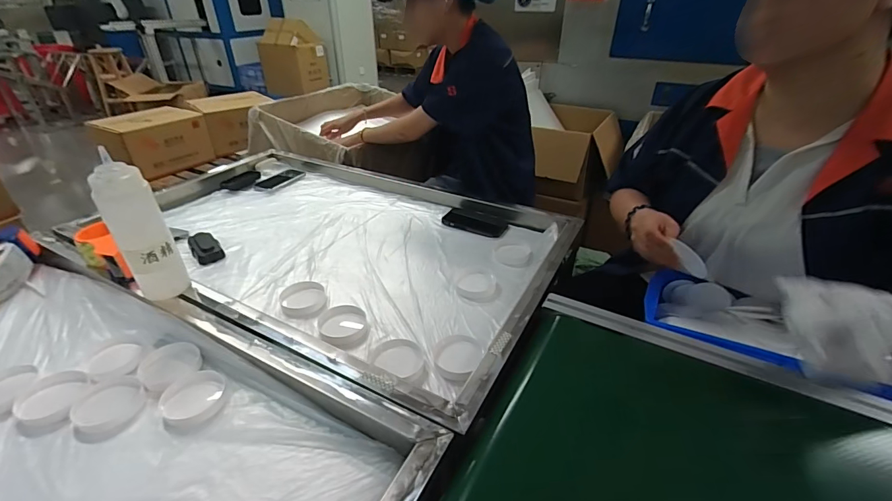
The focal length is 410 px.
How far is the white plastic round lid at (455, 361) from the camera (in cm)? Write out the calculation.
Opposite edges: (434, 357), (483, 357)
Real size parallel to the image plane ≈ 7.4 cm
Size in pixels = 483 - 434 = 49 px
Distance = focal length × real size / size in pixels = 410 × 7.4 / 49 = 61.9 cm
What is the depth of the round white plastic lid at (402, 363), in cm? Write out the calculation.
Opposite edges: (376, 347), (425, 372)
Real size parallel to the image plane ≈ 8.2 cm
Size in pixels = √((425 - 376)² + (372 - 347)²) = 55 px
Distance = focal length × real size / size in pixels = 410 × 8.2 / 55 = 61.1 cm
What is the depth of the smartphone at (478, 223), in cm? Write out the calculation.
Opposite edges: (444, 214), (505, 231)
Real size parallel to the image plane ≈ 15.1 cm
Size in pixels = √((505 - 444)² + (231 - 214)²) = 63 px
Distance = focal length × real size / size in pixels = 410 × 15.1 / 63 = 98.3 cm
